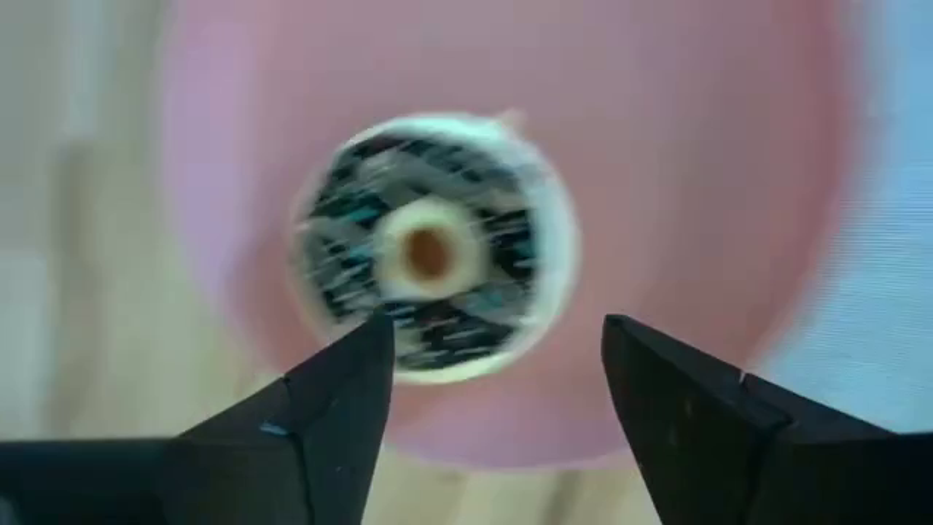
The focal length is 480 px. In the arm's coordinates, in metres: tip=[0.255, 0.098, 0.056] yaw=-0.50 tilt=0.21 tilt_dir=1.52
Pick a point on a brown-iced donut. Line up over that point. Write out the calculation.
Brown-iced donut: at (430, 250)
Going straight down, the gripper lands at: (511, 301)
Offset right in the picture: about -0.026 m
Offset up in the picture: about 0.016 m
Picture right, in the arm's axes = (cos(yaw), sin(yaw)) = (cos(-0.50), sin(-0.50)) = (0.878, -0.479)
Picture up, in the arm's axes = (-sin(yaw), cos(yaw)) = (0.479, 0.878)
Move = offset right * picture right + offset up * picture up = -0.026 * (0.878, -0.479) + 0.016 * (0.479, 0.878) = (-0.015, 0.027) m
Goal = tip + move = (0.255, 0.098) + (-0.015, 0.027) = (0.240, 0.125) m
Length of the move = sqrt((-0.015)^2 + 0.027^2) = 0.031 m
Lined up before the move (within 0.02 m)? 0.031 >= 0.02, so no
